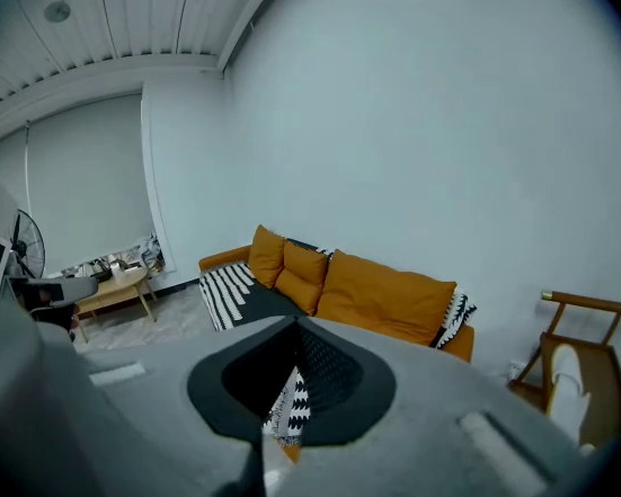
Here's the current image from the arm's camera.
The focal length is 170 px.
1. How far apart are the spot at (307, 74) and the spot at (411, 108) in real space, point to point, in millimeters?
647 mm.
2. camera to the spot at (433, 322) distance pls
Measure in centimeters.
45.3 cm.
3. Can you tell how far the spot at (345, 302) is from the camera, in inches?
27.3 in.
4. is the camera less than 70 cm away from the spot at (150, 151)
No.
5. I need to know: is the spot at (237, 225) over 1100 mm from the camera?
Yes.
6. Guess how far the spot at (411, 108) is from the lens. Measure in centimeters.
43.8 cm.
